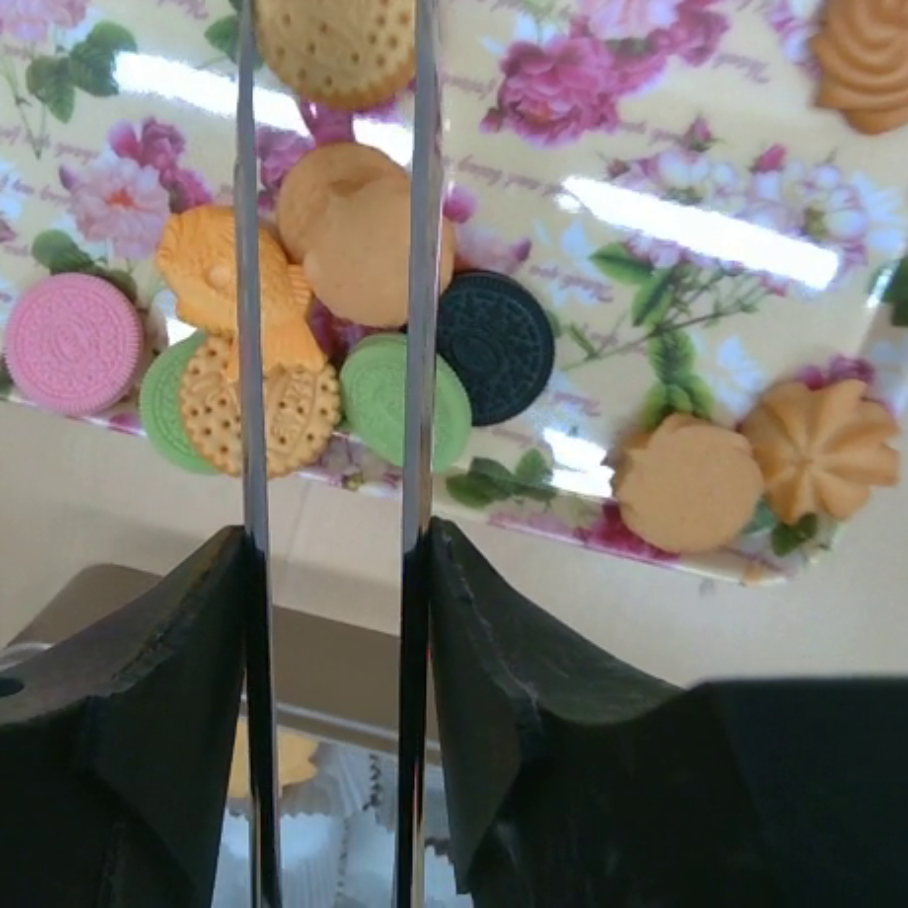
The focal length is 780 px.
Putting the round orange cookie @ (x=356, y=261) and the orange flower-shaped cookie @ (x=822, y=453) in a lunchbox without changing their sideways order in the image, on which side does the round orange cookie @ (x=356, y=261) end up: left or right?
(A) right
(B) left
(B) left

After rotating the frame by 180°, which direction from the round orange cookie @ (x=356, y=261), right or left, would you look to find the orange flower-shaped cookie @ (x=822, y=453)?
(A) right
(B) left
(B) left

